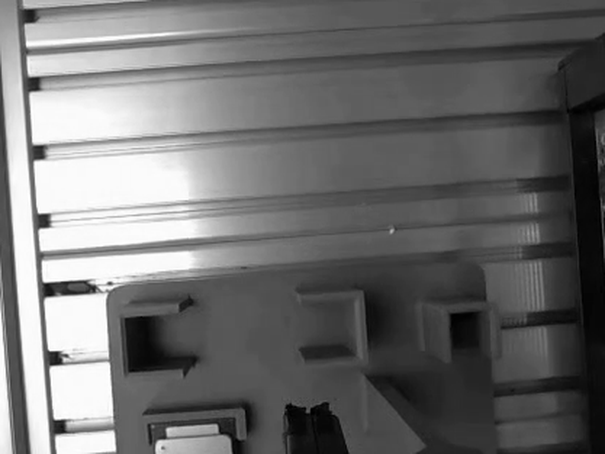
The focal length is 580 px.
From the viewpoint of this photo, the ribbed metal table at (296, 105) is 337mm away.
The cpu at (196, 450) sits 305mm from the camera.
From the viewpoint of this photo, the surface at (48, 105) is 328mm away.
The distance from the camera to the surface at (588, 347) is 326mm.
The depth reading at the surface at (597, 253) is 327mm.
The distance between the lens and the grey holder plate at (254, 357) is 324mm.
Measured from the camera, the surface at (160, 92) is 332mm away.
